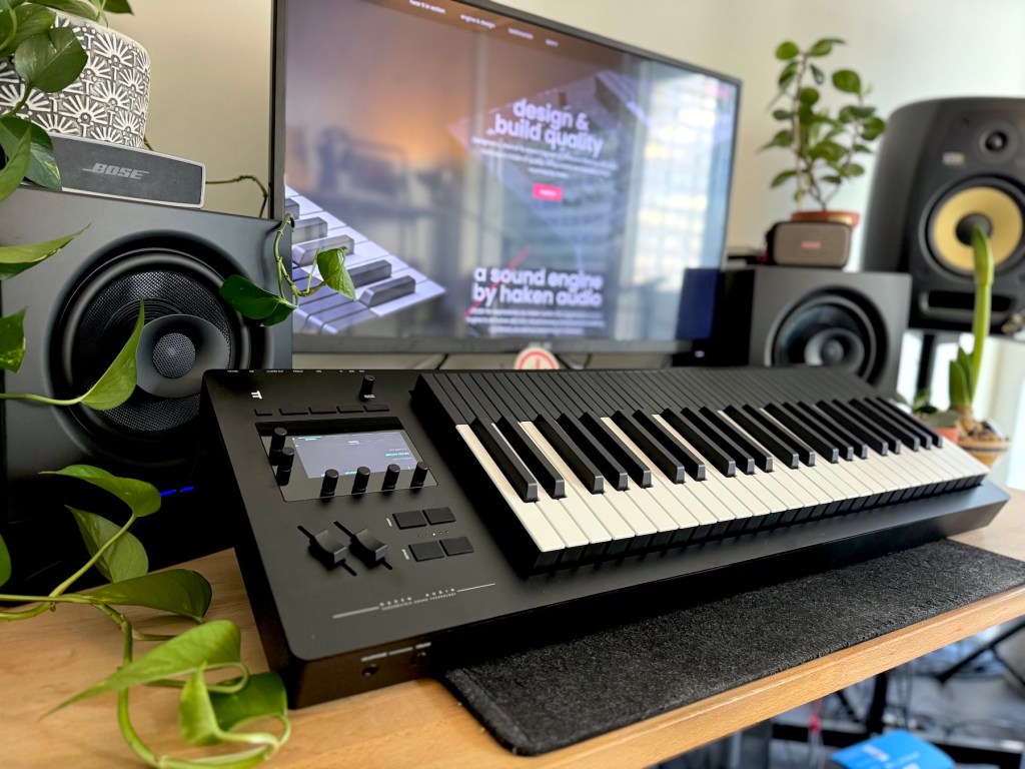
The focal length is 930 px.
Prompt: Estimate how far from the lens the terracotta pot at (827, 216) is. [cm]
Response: Estimated at 146.3 cm.

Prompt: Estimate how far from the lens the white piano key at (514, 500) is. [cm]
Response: Estimated at 69.7 cm.

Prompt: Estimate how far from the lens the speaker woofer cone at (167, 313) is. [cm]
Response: Estimated at 78.5 cm.

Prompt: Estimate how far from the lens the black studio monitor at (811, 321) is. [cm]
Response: Estimated at 142.6 cm.

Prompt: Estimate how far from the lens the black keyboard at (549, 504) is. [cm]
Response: Estimated at 70.5 cm.

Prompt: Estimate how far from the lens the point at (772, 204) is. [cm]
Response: Estimated at 179.6 cm.

